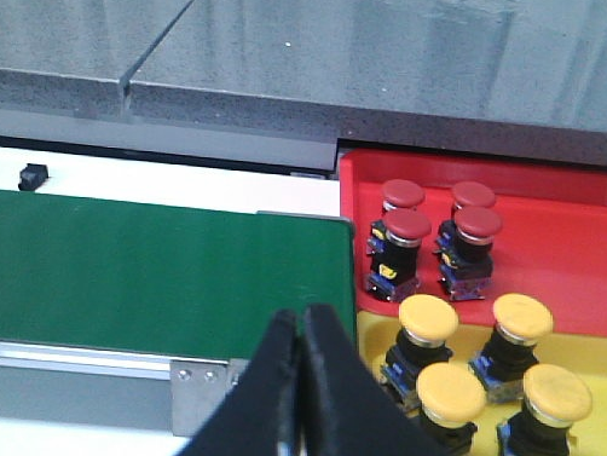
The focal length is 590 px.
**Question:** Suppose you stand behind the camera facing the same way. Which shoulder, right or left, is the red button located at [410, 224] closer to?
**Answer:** right

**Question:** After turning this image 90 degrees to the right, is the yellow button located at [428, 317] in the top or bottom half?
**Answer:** bottom

